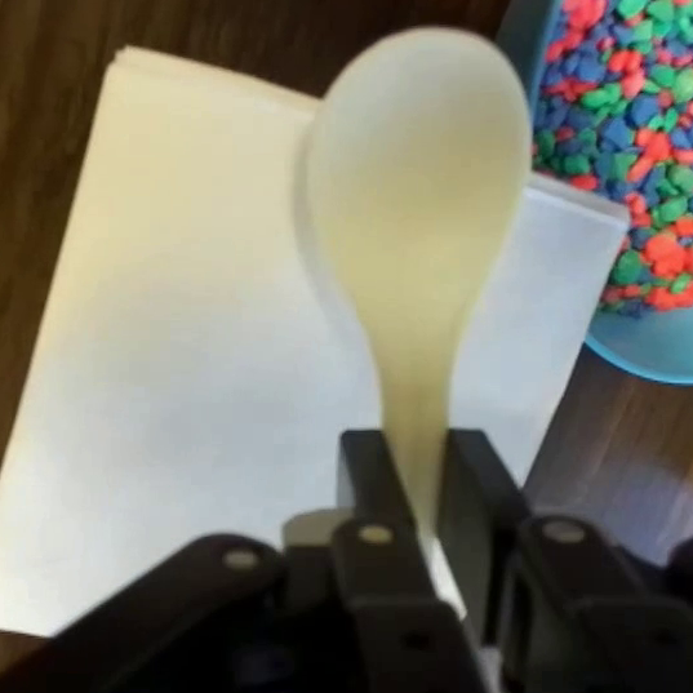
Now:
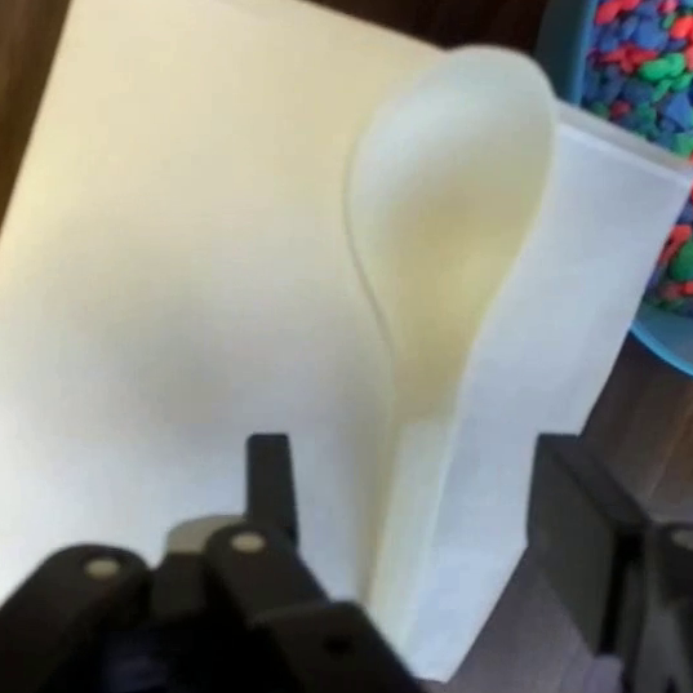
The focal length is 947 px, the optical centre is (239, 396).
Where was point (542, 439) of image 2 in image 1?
moved
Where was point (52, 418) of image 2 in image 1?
[95, 459]
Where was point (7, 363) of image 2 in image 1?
[56, 414]
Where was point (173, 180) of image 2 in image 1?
[194, 249]
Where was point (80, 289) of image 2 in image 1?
[117, 348]
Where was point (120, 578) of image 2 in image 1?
on the gripper
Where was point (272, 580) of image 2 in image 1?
on the gripper
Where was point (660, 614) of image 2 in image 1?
on the gripper
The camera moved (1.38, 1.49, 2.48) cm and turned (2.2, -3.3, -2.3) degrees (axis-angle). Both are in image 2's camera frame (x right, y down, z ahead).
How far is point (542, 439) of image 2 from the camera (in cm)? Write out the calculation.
Same point in image 1: it moved, so can't triangulate
Estimated depth ~ 16.7 cm
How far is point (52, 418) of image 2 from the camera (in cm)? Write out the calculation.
Same point in image 1: (95, 459)
Lens distortion: small
With the camera's turn undone = (95, 459) rotated by (-2.2, 3.3, 2.3) degrees = (147, 490)
Shift in x = 147 - 52 = 95 px
Pixels from centre = 147 - 239 = -92 px
Depth = (focal length * move right - pixels from centre * move ahead) / shift = (947 * 1.38 - (-92) * 2.48) / 95 = (1306.86 - (-228.16)) / 95 = 1535.02 / 95 = 16.2 cm
